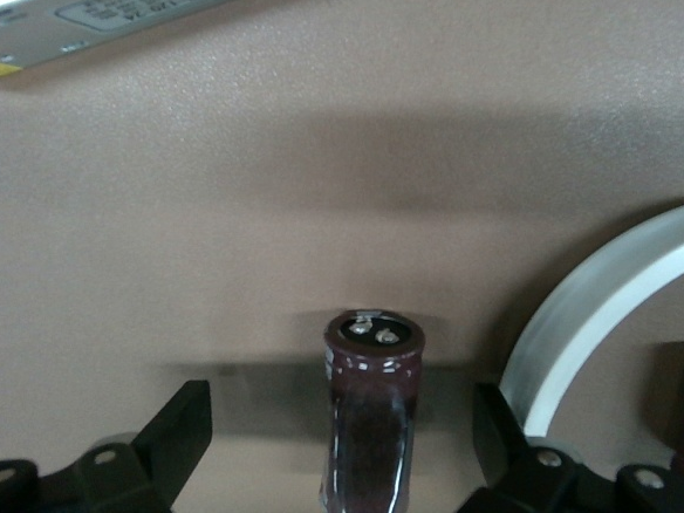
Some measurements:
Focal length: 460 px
[INFO] finger-to-white curved clamp at pixel (x=677, y=240) gap (inches): 5
[INFO] measured fingertip distance to the dark brown electrolytic capacitor at pixel (x=375, y=346) (inches): 2
